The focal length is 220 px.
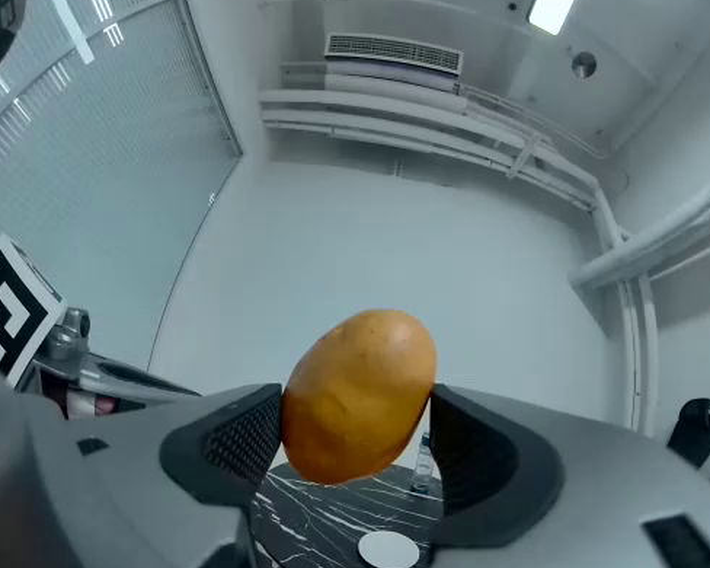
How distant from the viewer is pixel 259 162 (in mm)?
1637

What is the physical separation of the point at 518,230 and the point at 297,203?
72.23 inches

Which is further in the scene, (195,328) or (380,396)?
(195,328)

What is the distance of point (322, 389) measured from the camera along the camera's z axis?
2.85 inches

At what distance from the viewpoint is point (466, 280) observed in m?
1.399

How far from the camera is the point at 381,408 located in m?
0.070

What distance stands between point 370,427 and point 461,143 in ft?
6.259

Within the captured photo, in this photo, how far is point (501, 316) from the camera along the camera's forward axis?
1316 millimetres

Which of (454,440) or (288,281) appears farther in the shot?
(288,281)

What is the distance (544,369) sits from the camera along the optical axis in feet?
3.899

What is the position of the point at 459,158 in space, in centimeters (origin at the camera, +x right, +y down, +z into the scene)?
(82.8, -100.3, 150.1)

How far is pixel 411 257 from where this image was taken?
1.443 m

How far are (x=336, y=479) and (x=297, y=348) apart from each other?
1.215 meters

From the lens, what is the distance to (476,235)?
1.533 m

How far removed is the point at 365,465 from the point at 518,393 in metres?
1.632

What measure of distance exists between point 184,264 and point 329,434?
56.65 inches

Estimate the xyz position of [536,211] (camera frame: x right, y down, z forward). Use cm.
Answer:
(172.4, -68.0, 167.1)

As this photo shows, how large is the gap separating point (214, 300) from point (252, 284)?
25.9cm

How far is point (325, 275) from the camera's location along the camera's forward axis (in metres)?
1.374

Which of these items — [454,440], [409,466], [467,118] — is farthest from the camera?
[467,118]

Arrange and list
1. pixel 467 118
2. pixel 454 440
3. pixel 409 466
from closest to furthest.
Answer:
1. pixel 454 440
2. pixel 409 466
3. pixel 467 118

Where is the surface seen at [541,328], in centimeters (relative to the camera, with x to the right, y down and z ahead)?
(135.4, 33.0, 129.0)
